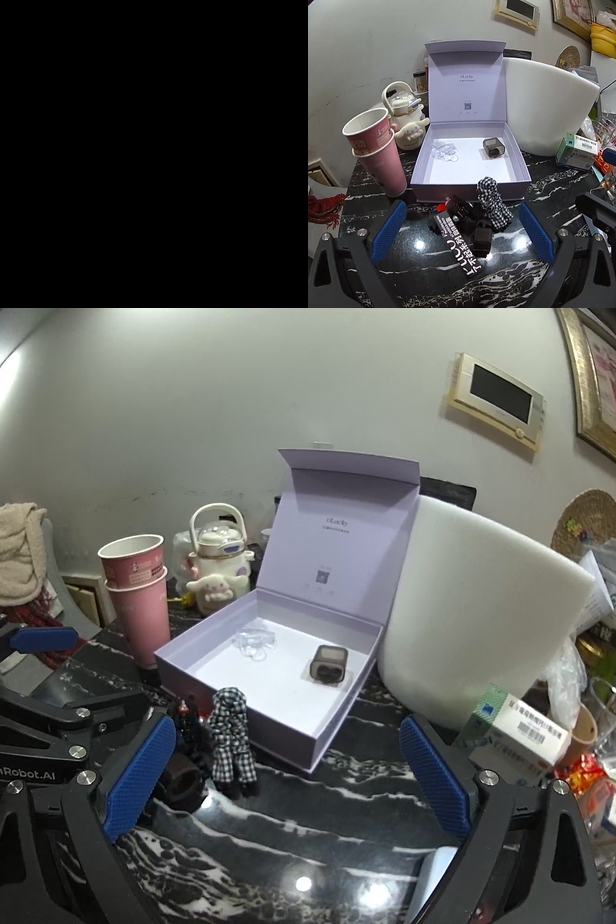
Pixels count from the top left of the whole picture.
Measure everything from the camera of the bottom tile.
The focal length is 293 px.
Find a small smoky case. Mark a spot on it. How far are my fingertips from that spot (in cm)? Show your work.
Where the fingertips would meet: at (290, 711), depth ≈ 12.9 cm
Small smoky case: at (330, 664), depth ≈ 36.3 cm
Ahead = object depth - fingertip depth = 36.3 - 12.9 = 23.4 cm
Right of the fingertips ≈ 5.2 cm
Down from the fingertips ≈ 0.4 cm
Total distance = √(ahead² + right² + down²) = √(23.4² + 5.2² + 0.4²) = 24.0 cm
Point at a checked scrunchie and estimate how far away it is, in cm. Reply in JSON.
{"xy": [231, 734], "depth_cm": 25.5}
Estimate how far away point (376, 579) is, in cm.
40.2
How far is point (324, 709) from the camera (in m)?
0.344
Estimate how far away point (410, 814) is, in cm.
22.6
